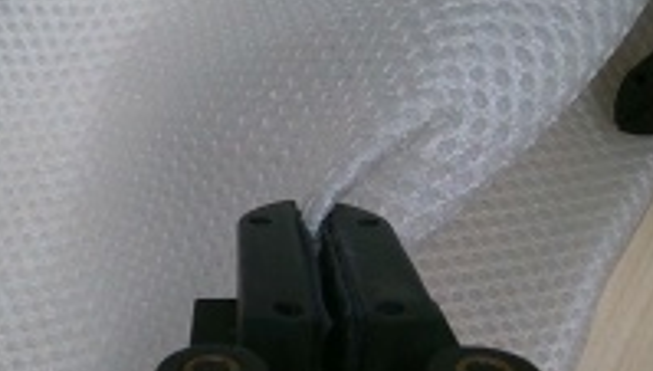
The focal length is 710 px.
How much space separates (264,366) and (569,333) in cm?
11.0

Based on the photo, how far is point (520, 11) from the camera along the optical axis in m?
0.136

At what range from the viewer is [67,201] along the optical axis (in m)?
0.168

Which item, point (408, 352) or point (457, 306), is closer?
point (408, 352)

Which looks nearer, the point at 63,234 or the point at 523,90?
the point at 523,90

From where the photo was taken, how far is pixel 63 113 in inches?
6.89

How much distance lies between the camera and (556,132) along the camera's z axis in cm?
17.9

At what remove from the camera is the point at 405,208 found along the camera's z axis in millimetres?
128

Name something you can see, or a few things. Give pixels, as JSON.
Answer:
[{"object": "white mesh cloth", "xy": [103, 100]}]

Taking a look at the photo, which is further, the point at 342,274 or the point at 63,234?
the point at 63,234

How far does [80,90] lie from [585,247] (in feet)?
0.419

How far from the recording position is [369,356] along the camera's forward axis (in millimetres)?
81

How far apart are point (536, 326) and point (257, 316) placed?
9.9 centimetres

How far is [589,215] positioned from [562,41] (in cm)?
5.3

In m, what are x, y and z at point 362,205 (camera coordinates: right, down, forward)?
(0.006, 0.004, 0.126)

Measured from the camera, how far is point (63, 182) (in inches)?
6.70

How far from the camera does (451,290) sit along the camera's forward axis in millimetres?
161

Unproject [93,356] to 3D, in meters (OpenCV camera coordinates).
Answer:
(-0.052, 0.038, 0.153)
